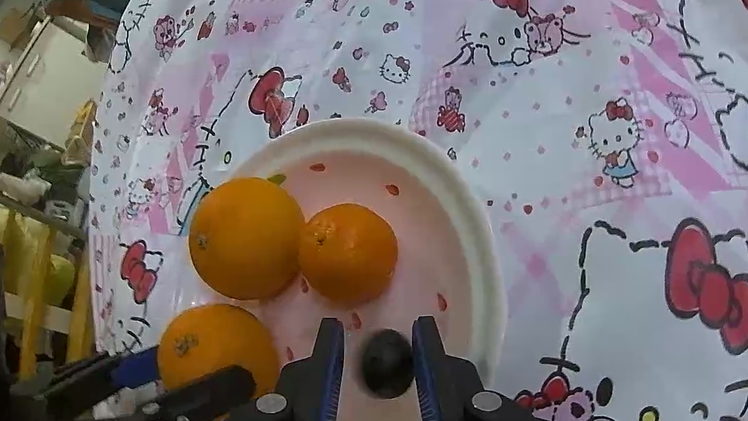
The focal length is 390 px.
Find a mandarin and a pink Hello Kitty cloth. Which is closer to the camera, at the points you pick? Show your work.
Mandarin: at (245, 226), depth ≈ 17.1 cm
Pink Hello Kitty cloth: at (636, 24), depth ≈ 13.3 cm
Depths: 13.3 < 17.1
Answer: pink Hello Kitty cloth
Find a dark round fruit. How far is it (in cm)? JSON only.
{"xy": [389, 368], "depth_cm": 10.7}
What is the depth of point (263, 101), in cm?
25.2
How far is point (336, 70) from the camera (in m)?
0.216
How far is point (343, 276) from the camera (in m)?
0.154
